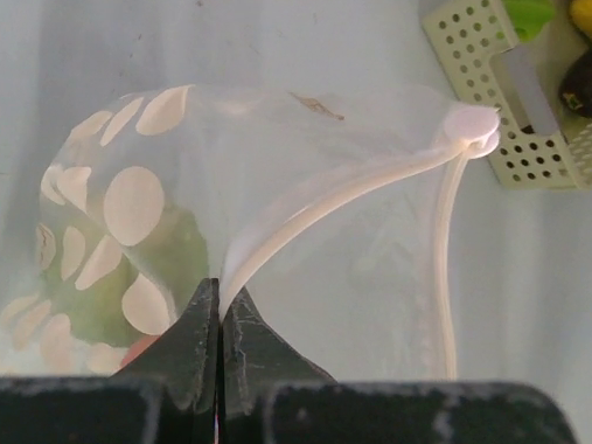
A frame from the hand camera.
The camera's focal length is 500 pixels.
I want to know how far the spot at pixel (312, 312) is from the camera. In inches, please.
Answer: That's 17.4 in.
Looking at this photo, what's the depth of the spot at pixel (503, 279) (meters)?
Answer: Roughly 0.536 m from the viewpoint.
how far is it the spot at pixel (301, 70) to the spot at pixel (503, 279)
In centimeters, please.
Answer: They're about 29.6 cm apart.
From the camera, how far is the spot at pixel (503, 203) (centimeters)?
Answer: Depth: 54.1 cm.
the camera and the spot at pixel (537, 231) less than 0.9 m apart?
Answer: Yes
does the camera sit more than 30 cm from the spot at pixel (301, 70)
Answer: Yes
